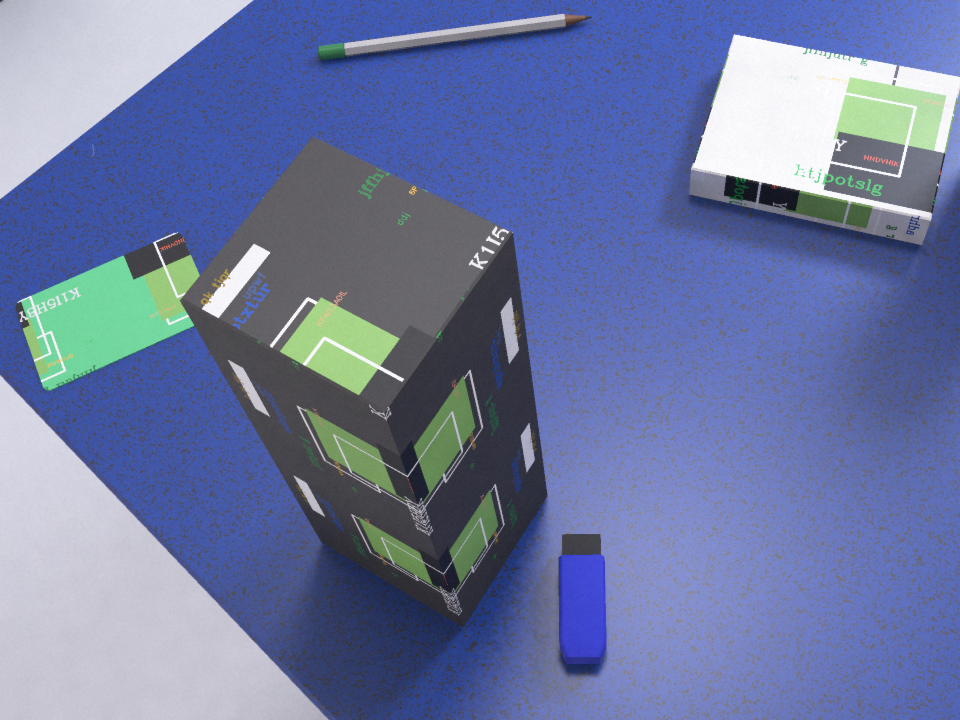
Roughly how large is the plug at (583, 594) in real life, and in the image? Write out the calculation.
True size ≈ 5.2 cm
Endpoints: (583, 534), (583, 663)
Apparent size = 663 − 534 = 129 px
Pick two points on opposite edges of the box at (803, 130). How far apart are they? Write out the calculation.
True size ≈ 10.8 cm
Endpoints: (710, 110), (943, 161)
Apparent size = √((943 − 710)² + (161 − 110)²) = 239 px
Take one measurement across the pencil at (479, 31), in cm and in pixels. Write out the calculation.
True size ≈ 14.2 cm
Endpoints: (318, 53), (591, 17)
Apparent size = √((591 − 318)² + (53 − 17)²) = 275 px
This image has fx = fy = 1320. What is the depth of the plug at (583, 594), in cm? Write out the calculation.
Distance from the camera = focal length × true size / apparent size = 1320 × 5.2 / 129 = 53.2 cm
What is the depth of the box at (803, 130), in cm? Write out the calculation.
Distance from the camera = focal length × true size / apparent size = 1320 × 10.8 / 239 = 59.6 cm
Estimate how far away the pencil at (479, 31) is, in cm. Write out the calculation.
Distance from the camera = focal length × true size / apparent size = 1320 × 14.2 / 275 = 68.2 cm
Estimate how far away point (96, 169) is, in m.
0.669
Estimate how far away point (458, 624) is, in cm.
54.0
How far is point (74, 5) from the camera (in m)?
1.824
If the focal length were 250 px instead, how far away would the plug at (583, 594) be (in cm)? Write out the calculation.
Distance from the camera = focal length × true size / apparent size = 250 × 5.2 / 129 = 10.1 cm
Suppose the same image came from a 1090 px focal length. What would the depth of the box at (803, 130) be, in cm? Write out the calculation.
Distance from the camera = focal length × true size / apparent size = 1090 × 10.8 / 239 = 49.3 cm
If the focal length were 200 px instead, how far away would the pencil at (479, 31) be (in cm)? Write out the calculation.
Distance from the camera = focal length × true size / apparent size = 200 × 14.2 / 275 = 10.3 cm
